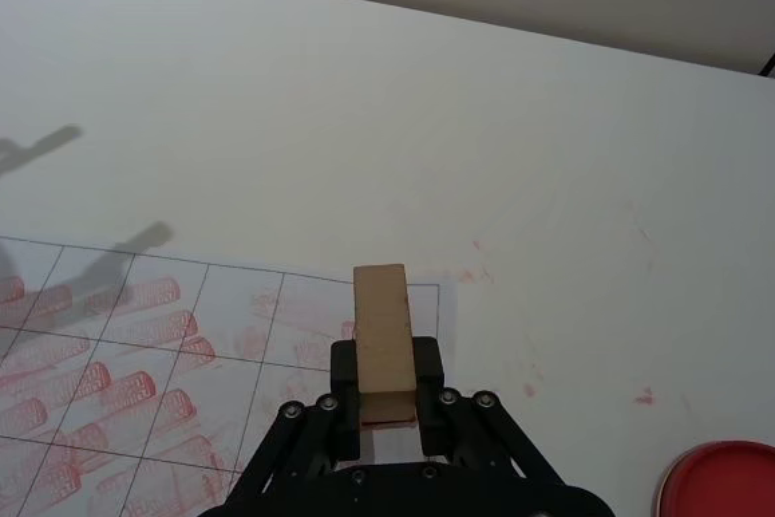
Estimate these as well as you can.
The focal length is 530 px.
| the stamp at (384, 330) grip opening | 0.7 inches |
